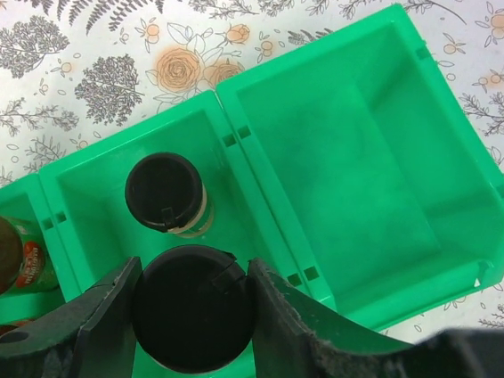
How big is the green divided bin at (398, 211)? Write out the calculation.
True size ≈ 18.1 cm
Edges: (314, 43), (443, 303)
Apparent size = √((443 - 314)² + (303 - 43)²) = 290 px
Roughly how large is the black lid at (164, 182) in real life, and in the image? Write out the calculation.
True size ≈ 4.1 cm
Edges: (164, 152), (164, 231)
Apparent size = 231 - 152 = 79 px
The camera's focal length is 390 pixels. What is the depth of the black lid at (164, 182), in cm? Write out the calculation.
Distance = focal length · true size / apparent size = 390 · 4.1 / 79 = 20.2 cm
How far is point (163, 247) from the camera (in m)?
0.302
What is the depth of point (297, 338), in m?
0.073
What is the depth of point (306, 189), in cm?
29.3
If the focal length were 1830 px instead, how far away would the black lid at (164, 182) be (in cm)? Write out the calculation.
Distance = focal length · true size / apparent size = 1830 · 4.1 / 79 = 95.0 cm
